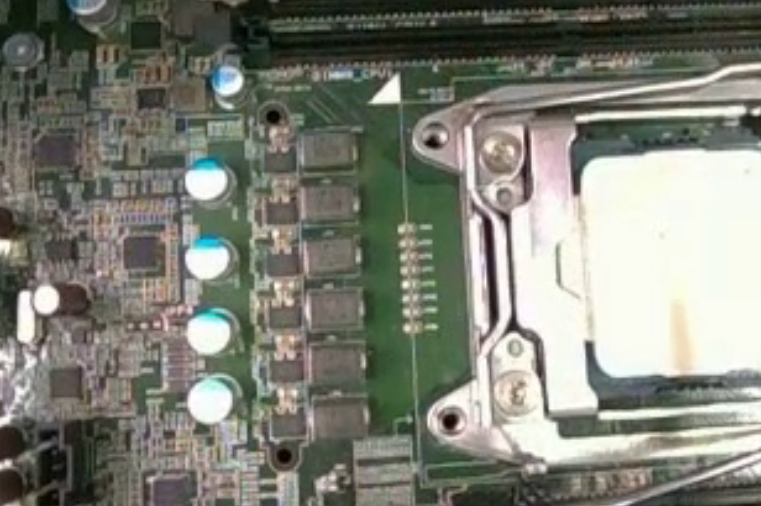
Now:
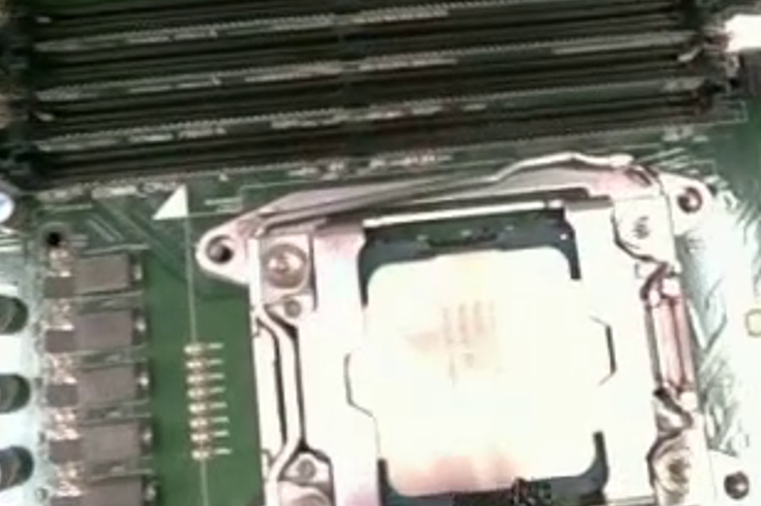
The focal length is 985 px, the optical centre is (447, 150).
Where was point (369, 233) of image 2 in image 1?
[580, 128]
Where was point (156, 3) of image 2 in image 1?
out of view
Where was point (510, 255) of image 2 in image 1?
[714, 156]
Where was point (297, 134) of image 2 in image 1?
[509, 30]
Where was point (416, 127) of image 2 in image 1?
[622, 30]
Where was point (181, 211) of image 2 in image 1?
[395, 97]
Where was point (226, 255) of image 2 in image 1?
[437, 142]
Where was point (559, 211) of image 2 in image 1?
out of view
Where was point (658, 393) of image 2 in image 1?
out of view
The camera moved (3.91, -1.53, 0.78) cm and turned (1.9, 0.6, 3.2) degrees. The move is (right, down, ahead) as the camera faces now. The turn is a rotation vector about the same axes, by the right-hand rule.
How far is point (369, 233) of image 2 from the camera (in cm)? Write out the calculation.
Same point in image 1: (580, 128)
Lens distortion: small
With the camera's turn undone = (580, 128) rotated by (-1.9, -0.6, -3.2) degrees = (569, 154)
Disparity in x = 569 - 369 = 200 px
Pixels from centre = 569 - 447 = 122 px
Depth = (focal length · move right - pixels from centre · move ahead) / disparity = (985 · 3.91 - 122 · 0.78) / 200 = (3851.35 - 95.16) / 200 = 3756.19 / 200 = 18.8 cm
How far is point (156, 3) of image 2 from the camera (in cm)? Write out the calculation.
Same point in image 1: out of view, so can't triangulate
Depth ≈ 19.8 cm
